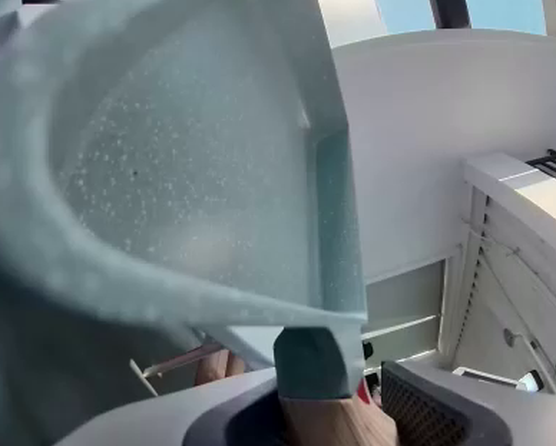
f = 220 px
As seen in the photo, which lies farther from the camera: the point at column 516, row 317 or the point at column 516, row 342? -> The point at column 516, row 317.
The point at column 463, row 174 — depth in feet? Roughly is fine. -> Approximately 5 feet.
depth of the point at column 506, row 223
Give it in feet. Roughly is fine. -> Approximately 4 feet.
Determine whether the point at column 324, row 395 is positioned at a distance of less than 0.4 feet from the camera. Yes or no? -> Yes.
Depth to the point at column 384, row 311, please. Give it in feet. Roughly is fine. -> Approximately 10 feet.
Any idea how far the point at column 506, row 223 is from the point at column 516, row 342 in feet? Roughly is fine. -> Approximately 4 feet.
